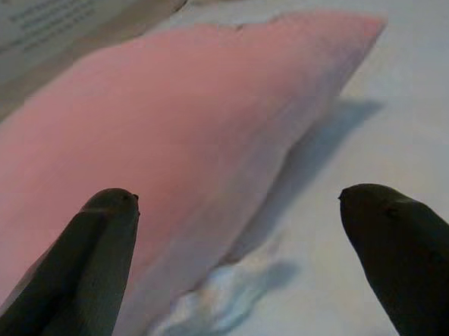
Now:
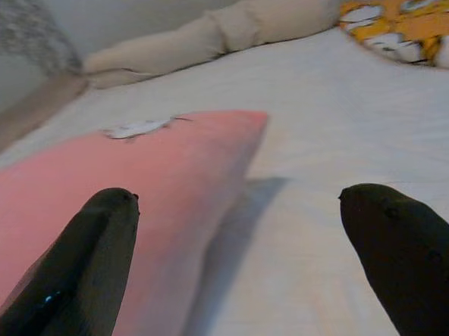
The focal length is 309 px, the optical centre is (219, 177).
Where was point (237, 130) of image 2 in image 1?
[347, 35]
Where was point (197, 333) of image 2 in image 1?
[269, 217]
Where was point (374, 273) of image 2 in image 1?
on the gripper
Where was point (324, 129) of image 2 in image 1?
[441, 60]
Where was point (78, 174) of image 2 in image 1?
[192, 51]
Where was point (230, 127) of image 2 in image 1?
[340, 31]
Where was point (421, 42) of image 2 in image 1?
out of view
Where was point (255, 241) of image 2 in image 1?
[338, 156]
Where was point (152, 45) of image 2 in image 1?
out of view
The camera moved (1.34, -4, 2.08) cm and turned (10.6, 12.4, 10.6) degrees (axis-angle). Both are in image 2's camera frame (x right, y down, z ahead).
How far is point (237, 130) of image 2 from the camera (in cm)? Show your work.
In image 1: (347, 35)
Lens distortion: small
With the camera's turn undone = (347, 35) rotated by (-10.6, -12.4, -10.6) degrees = (249, 92)
Shift in y = 92 − 130 = -38 px
Pixels from centre = 92 − 177 = -85 px
Depth = (focal length × move down − pixels from centre × move ahead) / shift = (309 × (-4) − (-85) × 2.08) / (-38) = (-1236 − (-176.8)) / (-38) = -1059.2 / (-38) = 27.9 cm
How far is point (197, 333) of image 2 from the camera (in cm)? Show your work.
In image 1: (269, 217)
Lens distortion: small
With the camera's turn undone = (269, 217) rotated by (-10.6, -12.4, -10.6) degrees = (215, 272)
Shift in y = 272 − 333 = -61 px
Pixels from centre = 272 − 177 = 95 px
Depth = (focal length × move down − pixels from centre × move ahead) / shift = (309 × (-4) − 95 × 2.08) / (-61) = (-1236 − 197.6) / (-61) = -1433.6 / (-61) = 23.5 cm
